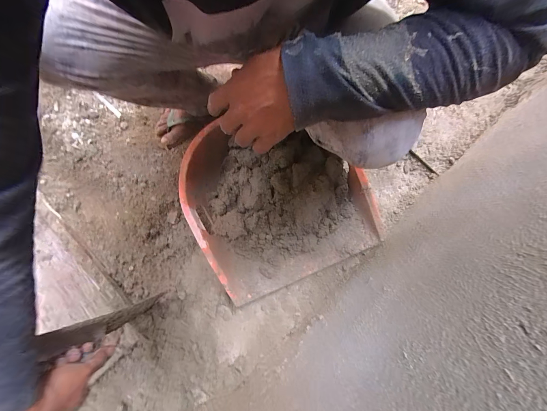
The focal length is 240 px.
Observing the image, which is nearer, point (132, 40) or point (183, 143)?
point (132, 40)

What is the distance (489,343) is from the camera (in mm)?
172

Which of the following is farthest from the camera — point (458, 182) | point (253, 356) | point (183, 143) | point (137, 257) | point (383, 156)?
point (183, 143)

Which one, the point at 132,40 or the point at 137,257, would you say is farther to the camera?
the point at 137,257

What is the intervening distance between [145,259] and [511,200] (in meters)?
0.73

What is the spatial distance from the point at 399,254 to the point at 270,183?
0.30 m

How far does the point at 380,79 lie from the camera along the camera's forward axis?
22.8 centimetres

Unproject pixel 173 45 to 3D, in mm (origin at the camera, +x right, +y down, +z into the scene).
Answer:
(-176, -282, 431)

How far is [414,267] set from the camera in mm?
356

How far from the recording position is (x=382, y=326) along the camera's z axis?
0.30m

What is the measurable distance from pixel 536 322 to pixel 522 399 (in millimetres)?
54

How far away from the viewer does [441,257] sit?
32.1 centimetres

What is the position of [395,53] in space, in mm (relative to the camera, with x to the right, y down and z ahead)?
(113, -140, 225)

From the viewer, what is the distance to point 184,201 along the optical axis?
0.56 metres

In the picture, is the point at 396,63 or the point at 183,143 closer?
the point at 396,63

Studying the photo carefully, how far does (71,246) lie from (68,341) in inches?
11.57

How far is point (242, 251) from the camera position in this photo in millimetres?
602

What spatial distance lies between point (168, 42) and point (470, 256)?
1.805 ft

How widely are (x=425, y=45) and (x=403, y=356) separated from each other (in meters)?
0.29

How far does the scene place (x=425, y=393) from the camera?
0.18 m

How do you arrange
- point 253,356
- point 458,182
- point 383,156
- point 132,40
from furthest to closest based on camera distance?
point 253,356
point 458,182
point 132,40
point 383,156

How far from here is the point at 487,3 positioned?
219 millimetres

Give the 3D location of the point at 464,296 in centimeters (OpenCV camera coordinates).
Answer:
(18.0, 8.6, 23.0)
